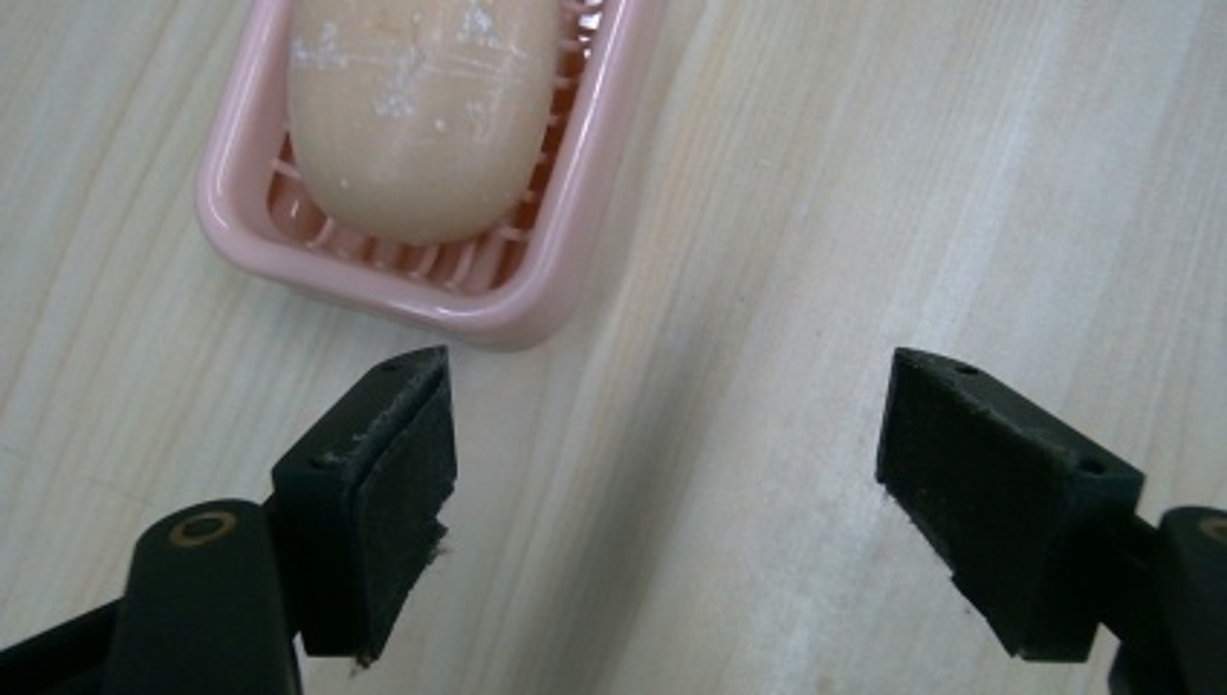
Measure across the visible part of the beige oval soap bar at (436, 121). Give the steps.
Real size ≈ 5.3 cm
Opposite edges: (290, 121), (545, 121)
Size in the image = 545 − 290 = 255 px
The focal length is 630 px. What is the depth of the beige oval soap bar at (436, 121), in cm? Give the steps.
Distance = focal length × real size ÷ size in the image = 630 × 5.3 ÷ 255 = 13.1 cm
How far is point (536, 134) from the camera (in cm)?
13.3
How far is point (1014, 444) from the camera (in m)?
0.072
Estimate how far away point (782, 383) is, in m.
0.161
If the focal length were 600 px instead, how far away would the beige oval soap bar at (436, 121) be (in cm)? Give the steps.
Distance = focal length × real size ÷ size in the image = 600 × 5.3 ÷ 255 = 12.5 cm
